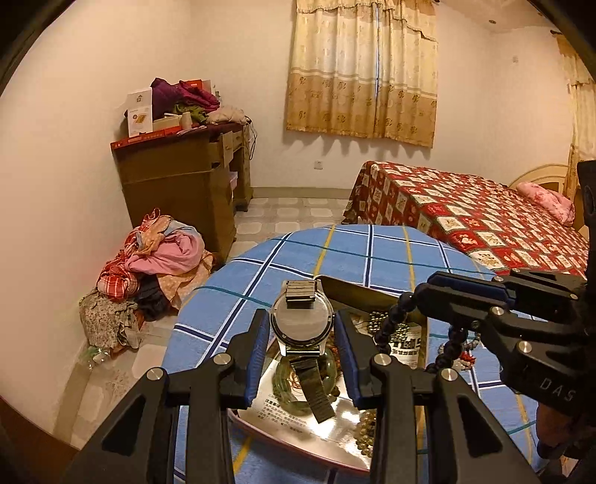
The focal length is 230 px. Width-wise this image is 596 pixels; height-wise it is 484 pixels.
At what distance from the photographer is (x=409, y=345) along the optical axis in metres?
0.237

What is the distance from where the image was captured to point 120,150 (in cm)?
82.9

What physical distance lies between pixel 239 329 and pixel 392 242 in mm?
329

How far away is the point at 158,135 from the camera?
81.1 centimetres

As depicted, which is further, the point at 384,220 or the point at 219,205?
the point at 219,205

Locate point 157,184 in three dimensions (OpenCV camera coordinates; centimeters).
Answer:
(-74.1, -37.3, 97.5)

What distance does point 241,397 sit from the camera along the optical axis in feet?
0.209

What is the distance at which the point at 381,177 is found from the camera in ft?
3.456

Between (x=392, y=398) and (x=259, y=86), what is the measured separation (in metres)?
2.246

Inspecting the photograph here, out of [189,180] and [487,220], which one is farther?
[189,180]

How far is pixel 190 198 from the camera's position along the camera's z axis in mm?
1045

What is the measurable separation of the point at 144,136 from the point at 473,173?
3057 mm

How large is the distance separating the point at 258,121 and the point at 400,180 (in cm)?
152.8

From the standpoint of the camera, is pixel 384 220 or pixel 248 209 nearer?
pixel 384 220

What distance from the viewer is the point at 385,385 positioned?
0.211 ft

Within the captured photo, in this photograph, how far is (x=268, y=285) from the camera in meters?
0.320

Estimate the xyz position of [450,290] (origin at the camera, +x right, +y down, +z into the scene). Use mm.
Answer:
(81, 18, 103)

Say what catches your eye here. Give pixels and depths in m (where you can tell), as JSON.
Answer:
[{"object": "small bracelet", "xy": [465, 344]}, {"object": "blue checked cloth", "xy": [354, 253], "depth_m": 0.398}, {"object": "bed", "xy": [465, 216], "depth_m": 0.608}, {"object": "dark purple bead bracelet", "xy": [387, 331]}, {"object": "silver wristwatch", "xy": [302, 328], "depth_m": 0.117}, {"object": "open tin box", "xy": [358, 292], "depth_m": 0.275}]
